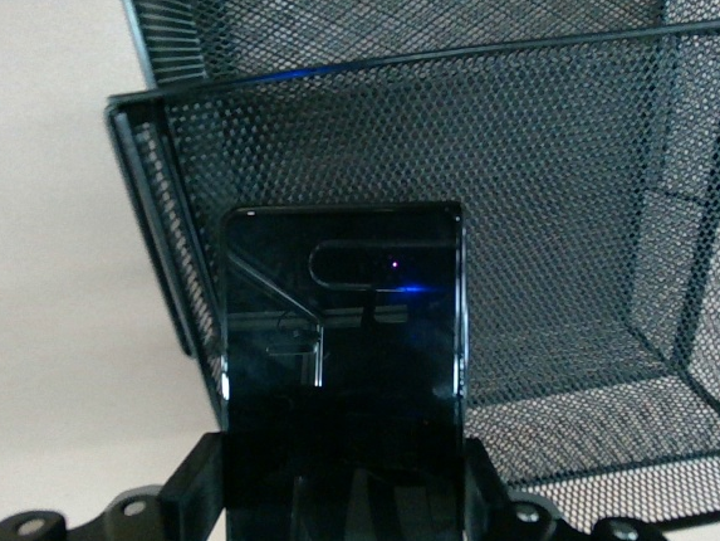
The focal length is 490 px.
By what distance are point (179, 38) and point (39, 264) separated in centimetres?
18.0

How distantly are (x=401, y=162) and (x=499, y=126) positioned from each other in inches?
2.40

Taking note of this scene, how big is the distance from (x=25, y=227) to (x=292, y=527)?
24.4 cm

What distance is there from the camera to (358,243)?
0.148 meters

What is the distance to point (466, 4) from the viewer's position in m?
0.259

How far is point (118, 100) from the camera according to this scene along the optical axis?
0.404 ft

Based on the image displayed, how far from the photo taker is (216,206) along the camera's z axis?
170mm

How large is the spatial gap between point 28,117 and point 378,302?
23.6 centimetres

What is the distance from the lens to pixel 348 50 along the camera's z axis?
26.3cm

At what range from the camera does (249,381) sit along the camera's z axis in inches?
5.92

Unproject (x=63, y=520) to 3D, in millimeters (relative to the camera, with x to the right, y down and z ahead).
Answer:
(-65, 55, 107)

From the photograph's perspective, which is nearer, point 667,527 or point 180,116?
point 180,116

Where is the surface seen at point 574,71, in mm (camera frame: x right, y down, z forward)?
(123, -114, 274)

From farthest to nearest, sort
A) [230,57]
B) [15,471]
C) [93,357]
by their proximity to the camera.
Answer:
[15,471], [93,357], [230,57]

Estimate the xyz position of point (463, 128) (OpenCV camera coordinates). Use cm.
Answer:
(6.0, -8.2, 28.0)

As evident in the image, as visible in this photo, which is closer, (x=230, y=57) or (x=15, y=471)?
(x=230, y=57)

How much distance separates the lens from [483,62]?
0.270 meters

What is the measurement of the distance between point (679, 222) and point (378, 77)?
0.626 ft

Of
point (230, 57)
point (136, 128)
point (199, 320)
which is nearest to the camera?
point (136, 128)

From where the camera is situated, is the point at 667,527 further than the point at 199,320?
Yes

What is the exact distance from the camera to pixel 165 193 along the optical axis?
150 mm

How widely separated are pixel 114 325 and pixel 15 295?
5.8 centimetres

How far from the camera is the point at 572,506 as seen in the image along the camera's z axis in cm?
21.7
